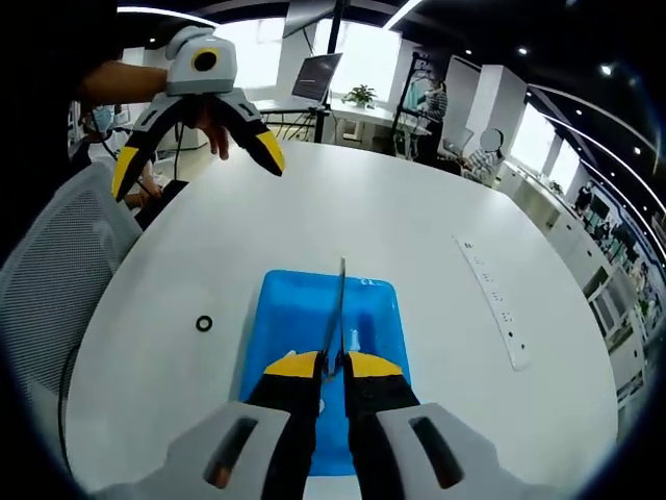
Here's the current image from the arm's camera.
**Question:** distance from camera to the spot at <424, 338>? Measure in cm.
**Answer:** roughly 22.7 centimetres

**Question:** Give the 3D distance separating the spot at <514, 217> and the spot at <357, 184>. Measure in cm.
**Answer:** roughly 62.2 centimetres

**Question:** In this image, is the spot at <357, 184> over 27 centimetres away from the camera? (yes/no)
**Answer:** yes

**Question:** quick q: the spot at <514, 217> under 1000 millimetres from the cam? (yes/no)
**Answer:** yes

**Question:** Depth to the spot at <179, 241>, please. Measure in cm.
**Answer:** roughly 27.0 centimetres

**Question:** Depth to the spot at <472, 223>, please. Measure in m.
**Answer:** roughly 0.464 metres

